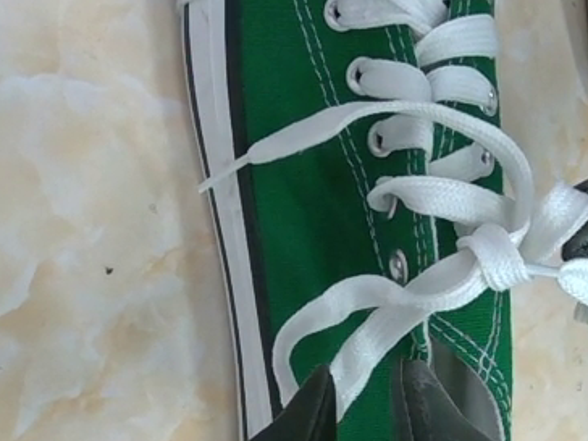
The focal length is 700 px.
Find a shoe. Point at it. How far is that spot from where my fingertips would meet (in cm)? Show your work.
Where the fingertips would meet: at (371, 378), depth ≈ 14.9 cm
Shoe: at (382, 246), depth ≈ 17.3 cm
Ahead = object depth − fingertip depth = 17.3 − 14.9 = 2.4 cm
Right of the fingertips ≈ 0.3 cm
Down from the fingertips ≈ -3.0 cm
Total distance = √(ahead² + right² + down²) = √(2.4² + 0.3² + (-3.0)²) = 3.9 cm
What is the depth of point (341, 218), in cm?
17.8
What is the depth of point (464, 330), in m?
0.176
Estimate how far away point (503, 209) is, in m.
0.164
